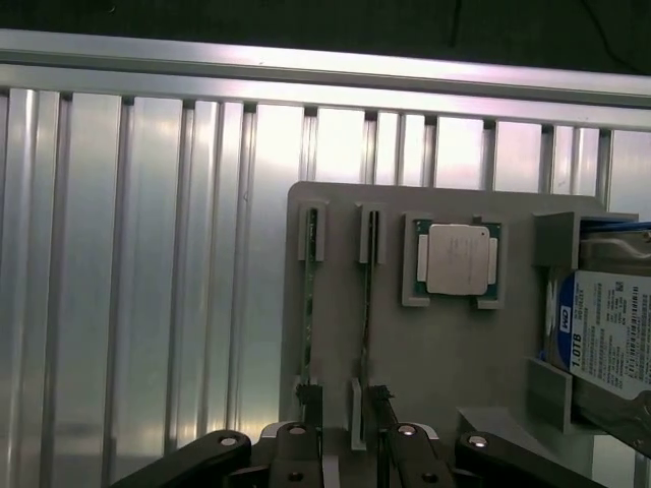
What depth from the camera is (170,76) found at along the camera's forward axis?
0.855 feet

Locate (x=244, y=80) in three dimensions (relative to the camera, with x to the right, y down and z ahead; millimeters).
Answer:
(-53, -111, 262)

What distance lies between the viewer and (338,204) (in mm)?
256

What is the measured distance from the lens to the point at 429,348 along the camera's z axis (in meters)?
0.26

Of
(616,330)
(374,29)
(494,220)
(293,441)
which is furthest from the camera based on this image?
(374,29)

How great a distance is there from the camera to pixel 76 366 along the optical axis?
25.9 cm

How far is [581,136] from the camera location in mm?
269

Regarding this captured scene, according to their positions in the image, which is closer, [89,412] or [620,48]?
[89,412]

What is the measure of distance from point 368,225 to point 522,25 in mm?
1244

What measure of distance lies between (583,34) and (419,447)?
4.799 feet

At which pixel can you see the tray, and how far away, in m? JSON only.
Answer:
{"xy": [448, 356], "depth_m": 0.258}

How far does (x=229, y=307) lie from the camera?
26.1cm

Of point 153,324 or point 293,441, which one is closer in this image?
point 293,441

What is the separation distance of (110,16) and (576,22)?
133.5 centimetres

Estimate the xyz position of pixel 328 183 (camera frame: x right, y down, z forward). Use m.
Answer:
(0.002, -0.042, 0.257)

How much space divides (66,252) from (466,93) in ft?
0.94

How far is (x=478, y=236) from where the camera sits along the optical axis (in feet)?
0.80

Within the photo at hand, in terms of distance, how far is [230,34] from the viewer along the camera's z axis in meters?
1.11
